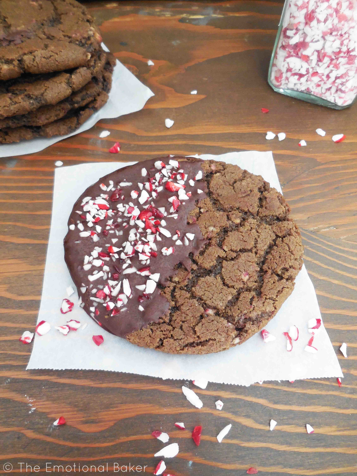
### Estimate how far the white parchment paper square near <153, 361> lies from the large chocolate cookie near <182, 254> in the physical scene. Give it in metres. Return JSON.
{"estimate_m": 0.051}

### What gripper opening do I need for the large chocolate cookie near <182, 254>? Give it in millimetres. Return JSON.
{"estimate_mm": 114}

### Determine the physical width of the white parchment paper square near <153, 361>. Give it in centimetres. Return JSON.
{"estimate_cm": 14.1}

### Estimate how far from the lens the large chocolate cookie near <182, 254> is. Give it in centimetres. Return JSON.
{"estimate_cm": 22.4}

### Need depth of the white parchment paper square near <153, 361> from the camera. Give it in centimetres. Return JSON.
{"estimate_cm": 21.7}

